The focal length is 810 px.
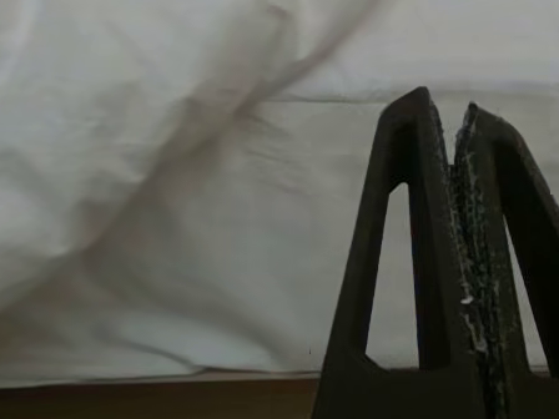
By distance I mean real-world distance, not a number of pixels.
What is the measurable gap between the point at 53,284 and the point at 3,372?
7.7 centimetres

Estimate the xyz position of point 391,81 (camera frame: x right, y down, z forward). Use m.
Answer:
(0.064, -0.074, 0.459)

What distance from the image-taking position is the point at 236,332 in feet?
1.851

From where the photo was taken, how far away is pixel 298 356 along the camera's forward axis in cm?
56.0

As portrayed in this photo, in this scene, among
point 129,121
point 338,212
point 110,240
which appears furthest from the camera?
point 110,240

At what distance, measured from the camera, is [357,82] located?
46.4cm

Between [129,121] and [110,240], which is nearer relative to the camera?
[129,121]

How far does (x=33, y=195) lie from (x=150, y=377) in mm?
205

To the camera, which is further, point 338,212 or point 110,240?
point 110,240

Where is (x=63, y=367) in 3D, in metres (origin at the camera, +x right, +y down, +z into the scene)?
(-0.149, 0.110, 0.599)

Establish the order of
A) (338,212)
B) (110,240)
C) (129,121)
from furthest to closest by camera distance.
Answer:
(110,240) > (338,212) > (129,121)

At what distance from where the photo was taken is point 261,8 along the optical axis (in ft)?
1.401

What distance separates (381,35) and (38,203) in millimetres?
208

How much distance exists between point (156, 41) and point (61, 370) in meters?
0.283

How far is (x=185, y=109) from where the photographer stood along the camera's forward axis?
426 millimetres

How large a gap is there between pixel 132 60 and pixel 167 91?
2.3cm

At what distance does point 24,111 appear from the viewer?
420 millimetres

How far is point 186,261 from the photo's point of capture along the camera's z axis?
536 mm

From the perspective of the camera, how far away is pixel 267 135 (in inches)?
18.95

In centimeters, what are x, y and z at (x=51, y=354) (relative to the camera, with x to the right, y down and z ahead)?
(-15.7, 10.0, 59.8)

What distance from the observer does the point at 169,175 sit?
50.0 centimetres

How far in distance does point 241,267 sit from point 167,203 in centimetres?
6.3
